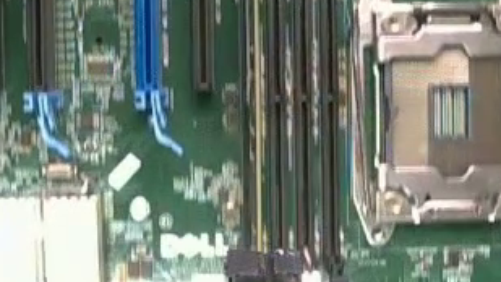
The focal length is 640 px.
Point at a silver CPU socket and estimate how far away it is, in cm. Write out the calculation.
Position in the image: (448, 73)
Endpoints: (444, 3), (451, 220)
Span in the image = √((451 − 444)² + (220 − 3)²) = 217 px
Physical span ≈ 8.5 cm
Distance from the camera = focal length × physical span ÷ span in the image = 640 × 8.5 ÷ 217 = 25.1 cm
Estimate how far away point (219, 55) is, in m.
0.250
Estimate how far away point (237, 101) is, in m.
0.250
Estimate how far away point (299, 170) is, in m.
0.249
